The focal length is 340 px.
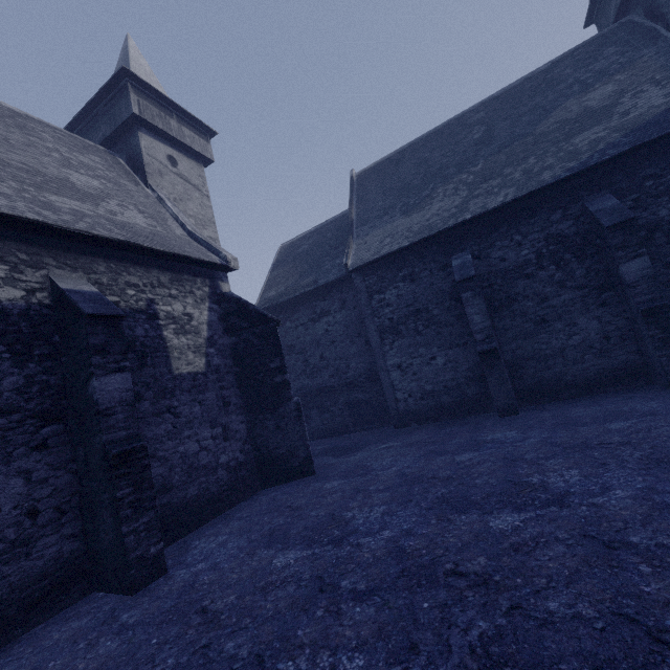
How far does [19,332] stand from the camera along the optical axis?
6.07 meters

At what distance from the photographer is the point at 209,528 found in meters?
7.66

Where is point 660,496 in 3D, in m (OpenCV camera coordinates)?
(4.18, 2.08, 4.31)

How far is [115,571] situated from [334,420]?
10982 mm

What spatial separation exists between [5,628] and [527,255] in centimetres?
1501

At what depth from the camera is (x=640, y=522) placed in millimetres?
3902

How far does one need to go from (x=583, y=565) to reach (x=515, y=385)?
9104 mm

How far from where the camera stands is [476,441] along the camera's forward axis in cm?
898

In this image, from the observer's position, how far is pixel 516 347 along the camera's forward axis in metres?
11.7

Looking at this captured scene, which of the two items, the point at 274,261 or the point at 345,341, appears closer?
the point at 345,341

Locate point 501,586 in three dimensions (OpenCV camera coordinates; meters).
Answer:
(1.73, 2.61, 3.47)

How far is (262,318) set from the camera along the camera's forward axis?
10484 mm

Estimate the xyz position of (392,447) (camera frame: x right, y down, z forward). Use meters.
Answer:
(1.84, 3.63, 10.80)

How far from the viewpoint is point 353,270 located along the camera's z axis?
14367 millimetres

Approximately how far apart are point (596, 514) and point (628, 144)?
1116 cm

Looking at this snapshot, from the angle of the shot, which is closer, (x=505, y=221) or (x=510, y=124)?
(x=505, y=221)

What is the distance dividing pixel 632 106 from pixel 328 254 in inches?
485

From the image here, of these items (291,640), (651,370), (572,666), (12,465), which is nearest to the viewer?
(572,666)

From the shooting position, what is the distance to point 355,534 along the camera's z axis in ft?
18.0

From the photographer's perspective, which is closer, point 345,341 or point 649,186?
point 649,186

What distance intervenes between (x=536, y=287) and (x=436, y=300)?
337 centimetres

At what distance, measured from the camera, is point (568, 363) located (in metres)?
11.0

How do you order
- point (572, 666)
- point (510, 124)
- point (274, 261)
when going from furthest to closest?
point (274, 261) > point (510, 124) > point (572, 666)
